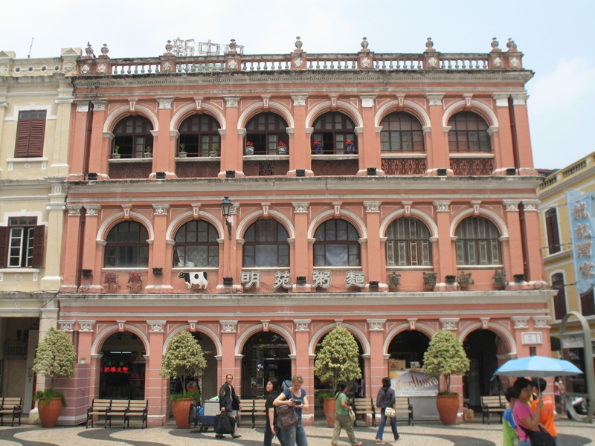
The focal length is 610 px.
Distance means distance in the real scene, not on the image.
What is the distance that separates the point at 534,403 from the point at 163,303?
50.0ft

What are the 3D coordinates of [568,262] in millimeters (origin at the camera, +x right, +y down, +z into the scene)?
(13855, 1996, 31359)

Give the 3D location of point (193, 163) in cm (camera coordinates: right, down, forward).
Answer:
(-408, -231, 2398)

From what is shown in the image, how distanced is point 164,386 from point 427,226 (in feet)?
37.1

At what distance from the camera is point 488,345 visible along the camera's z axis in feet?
80.4

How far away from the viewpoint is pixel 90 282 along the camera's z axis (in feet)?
75.5

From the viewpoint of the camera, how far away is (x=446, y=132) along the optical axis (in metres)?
23.8

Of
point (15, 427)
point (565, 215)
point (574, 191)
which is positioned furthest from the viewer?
point (565, 215)

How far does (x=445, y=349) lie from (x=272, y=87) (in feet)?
38.6

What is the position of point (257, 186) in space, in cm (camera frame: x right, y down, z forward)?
(-150, -138, 2308)

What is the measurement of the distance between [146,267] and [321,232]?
6786 millimetres

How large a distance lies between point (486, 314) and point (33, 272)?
1693cm

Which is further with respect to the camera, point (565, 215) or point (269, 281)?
point (565, 215)

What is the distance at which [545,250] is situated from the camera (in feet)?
111

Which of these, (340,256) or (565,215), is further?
(565,215)

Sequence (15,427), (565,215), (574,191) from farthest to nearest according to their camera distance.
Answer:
(565,215)
(574,191)
(15,427)

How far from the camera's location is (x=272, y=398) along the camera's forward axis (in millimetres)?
14945

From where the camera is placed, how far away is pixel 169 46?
24781mm

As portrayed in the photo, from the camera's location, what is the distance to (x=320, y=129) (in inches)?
958

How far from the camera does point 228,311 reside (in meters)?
22.4

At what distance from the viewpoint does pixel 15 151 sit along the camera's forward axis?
24234 millimetres

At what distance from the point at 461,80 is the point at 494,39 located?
228cm

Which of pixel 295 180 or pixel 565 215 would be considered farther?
pixel 565 215
